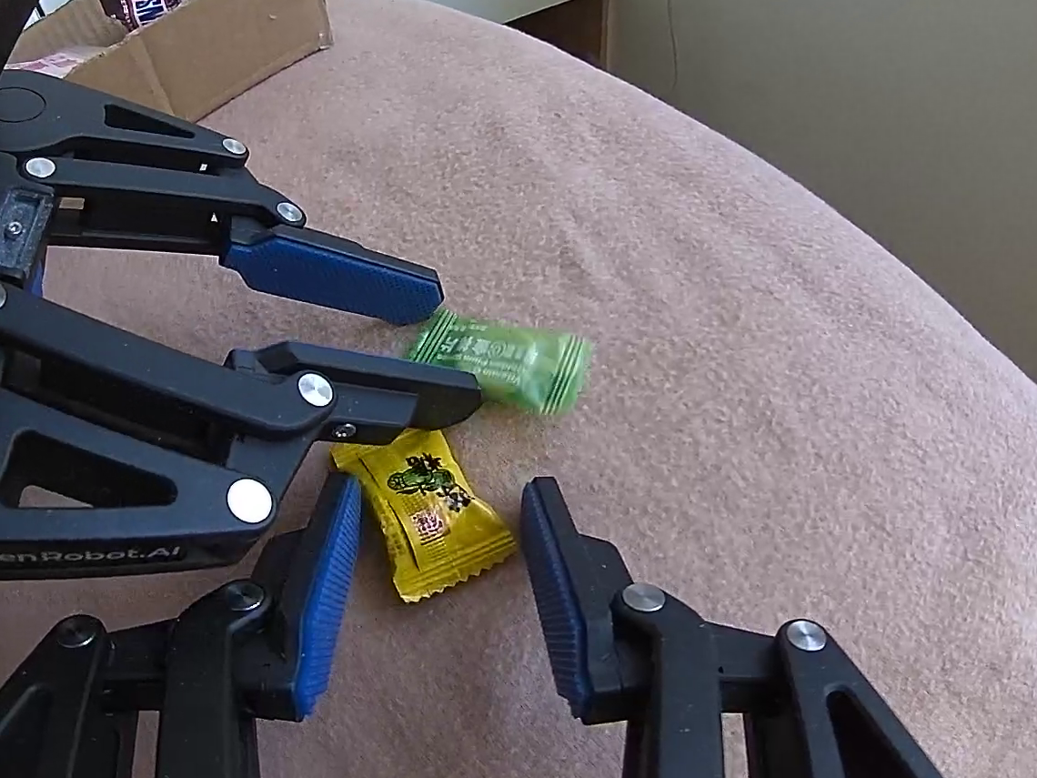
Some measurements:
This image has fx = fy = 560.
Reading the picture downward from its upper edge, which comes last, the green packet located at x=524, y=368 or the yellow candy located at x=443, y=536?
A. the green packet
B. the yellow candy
B.

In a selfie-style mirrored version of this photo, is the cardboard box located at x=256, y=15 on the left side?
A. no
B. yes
A.

